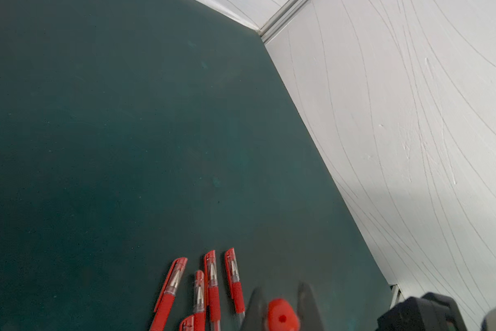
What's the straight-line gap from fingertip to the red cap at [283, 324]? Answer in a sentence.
The gap between the jaw tips and the red cap at [283, 324] is about 21 mm.
